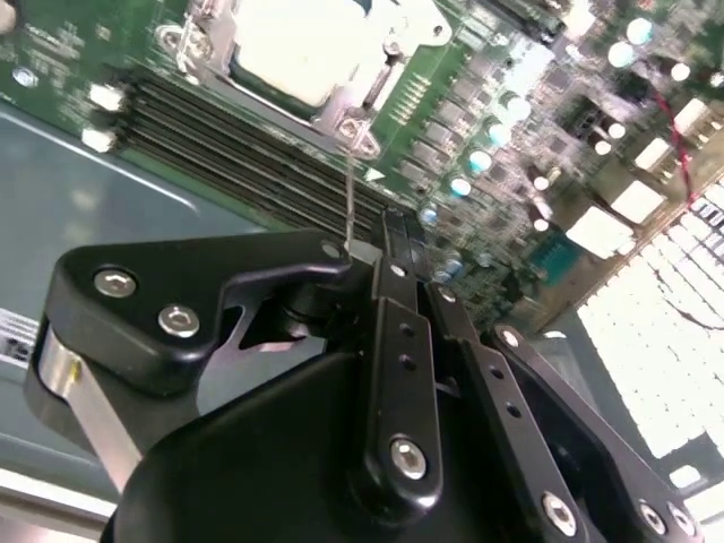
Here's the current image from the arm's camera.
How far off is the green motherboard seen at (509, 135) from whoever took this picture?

About 7.7 in.

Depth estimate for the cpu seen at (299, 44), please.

About 6.9 in.

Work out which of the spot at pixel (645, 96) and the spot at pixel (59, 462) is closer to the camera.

The spot at pixel (59, 462).

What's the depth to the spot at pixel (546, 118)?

About 7.6 in.

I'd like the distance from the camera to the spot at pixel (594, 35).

About 6.9 in.

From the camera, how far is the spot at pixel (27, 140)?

About 7.6 in.

